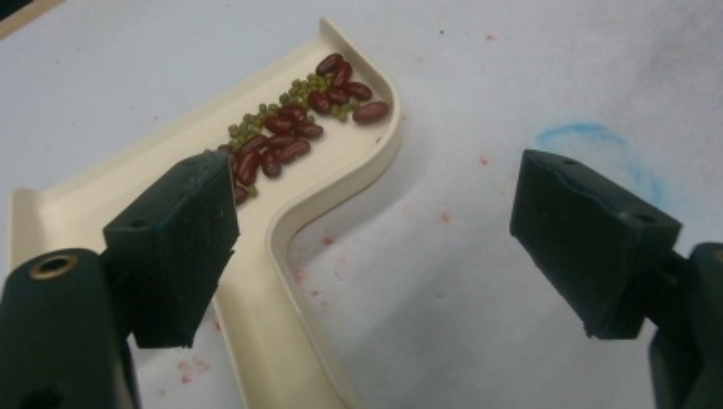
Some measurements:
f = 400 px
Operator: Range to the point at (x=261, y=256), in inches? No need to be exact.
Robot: 6 inches
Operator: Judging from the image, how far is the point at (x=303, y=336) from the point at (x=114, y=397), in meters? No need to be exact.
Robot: 0.10 meters
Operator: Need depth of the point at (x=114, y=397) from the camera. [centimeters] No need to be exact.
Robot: 5 centimeters
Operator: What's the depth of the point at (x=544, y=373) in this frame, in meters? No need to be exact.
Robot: 0.12 meters
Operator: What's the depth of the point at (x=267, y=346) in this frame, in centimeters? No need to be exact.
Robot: 14 centimeters
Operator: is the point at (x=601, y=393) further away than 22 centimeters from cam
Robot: no
